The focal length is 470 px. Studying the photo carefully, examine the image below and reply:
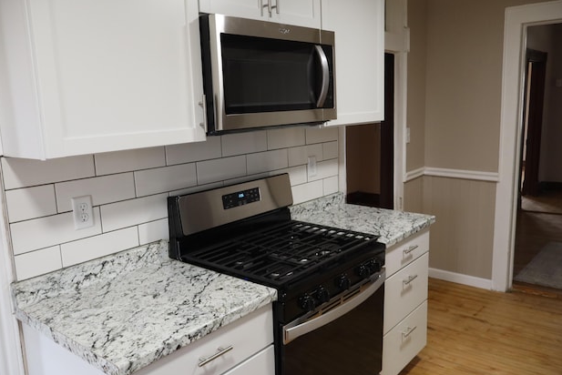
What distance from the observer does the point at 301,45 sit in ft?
6.18

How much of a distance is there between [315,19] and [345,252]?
0.98 m

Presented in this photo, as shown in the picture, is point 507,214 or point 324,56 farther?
point 507,214

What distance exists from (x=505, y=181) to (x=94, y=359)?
316 centimetres

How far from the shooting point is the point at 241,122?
5.39ft

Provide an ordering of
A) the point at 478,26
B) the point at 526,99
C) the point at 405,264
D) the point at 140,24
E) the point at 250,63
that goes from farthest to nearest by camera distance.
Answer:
1. the point at 526,99
2. the point at 478,26
3. the point at 405,264
4. the point at 250,63
5. the point at 140,24

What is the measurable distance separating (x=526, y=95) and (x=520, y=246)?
2409 millimetres

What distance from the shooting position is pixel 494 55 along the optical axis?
3394 mm

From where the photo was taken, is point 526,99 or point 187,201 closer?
point 187,201

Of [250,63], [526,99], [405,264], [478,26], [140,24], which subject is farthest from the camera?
[526,99]

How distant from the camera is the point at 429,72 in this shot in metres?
3.71

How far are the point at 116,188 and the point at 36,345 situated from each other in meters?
0.57

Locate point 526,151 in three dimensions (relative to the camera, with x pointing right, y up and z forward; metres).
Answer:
(3.44, 0.51, 6.64)

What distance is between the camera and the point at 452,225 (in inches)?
148

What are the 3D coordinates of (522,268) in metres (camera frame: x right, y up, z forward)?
(2.07, -0.69, 4.07)

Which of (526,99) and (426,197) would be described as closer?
(426,197)

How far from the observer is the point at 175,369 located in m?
1.29

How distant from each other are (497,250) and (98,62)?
3223 millimetres

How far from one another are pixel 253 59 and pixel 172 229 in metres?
0.72

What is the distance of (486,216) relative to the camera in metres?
3.59

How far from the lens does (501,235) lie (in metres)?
3.54

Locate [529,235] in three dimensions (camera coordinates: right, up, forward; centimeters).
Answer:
(264, -51, 502)

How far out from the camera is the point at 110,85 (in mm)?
1357
